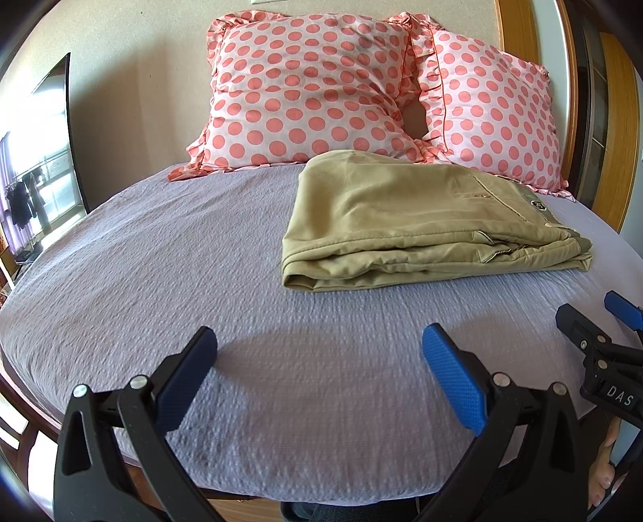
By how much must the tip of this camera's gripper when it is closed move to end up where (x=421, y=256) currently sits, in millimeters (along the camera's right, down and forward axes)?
(58, -38, 4)

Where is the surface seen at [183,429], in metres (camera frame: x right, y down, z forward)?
(-0.058, 0.070, 0.074)

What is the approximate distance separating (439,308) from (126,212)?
39.5cm

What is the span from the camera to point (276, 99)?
360 millimetres

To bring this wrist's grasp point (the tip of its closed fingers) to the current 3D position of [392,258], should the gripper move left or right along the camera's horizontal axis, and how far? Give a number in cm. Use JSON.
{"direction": "right", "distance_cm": 4.0}

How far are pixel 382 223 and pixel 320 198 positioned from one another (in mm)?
64

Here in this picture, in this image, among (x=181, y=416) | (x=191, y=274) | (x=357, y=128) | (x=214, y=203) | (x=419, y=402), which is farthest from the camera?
(x=357, y=128)

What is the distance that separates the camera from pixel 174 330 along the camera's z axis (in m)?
0.117

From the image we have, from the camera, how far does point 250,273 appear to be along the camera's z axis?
6.32 inches

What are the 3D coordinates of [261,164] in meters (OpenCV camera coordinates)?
(-0.103, -0.168, 0.390)

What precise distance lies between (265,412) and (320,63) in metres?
0.522

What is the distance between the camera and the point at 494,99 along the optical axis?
319 mm

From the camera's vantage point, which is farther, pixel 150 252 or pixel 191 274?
pixel 150 252

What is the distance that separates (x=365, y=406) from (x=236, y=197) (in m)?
0.263

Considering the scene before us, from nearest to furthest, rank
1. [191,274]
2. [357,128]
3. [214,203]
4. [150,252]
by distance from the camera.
[191,274] → [150,252] → [214,203] → [357,128]

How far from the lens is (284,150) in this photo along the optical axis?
1.247ft

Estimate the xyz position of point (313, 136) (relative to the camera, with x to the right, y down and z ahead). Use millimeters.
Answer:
(-13, -211, 376)

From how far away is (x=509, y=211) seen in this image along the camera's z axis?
198 millimetres

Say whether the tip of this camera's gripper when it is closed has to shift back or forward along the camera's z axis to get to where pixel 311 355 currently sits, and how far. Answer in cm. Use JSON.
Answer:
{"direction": "back", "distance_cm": 2.1}

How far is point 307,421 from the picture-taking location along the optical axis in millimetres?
83

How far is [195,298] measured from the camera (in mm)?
140

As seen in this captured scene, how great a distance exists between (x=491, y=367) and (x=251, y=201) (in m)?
0.267

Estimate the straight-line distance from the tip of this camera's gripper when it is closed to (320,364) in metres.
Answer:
0.028

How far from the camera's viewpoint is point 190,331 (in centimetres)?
11.8

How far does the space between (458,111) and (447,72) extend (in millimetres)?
101

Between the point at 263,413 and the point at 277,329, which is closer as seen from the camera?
the point at 263,413

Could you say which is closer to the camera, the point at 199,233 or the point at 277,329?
the point at 277,329
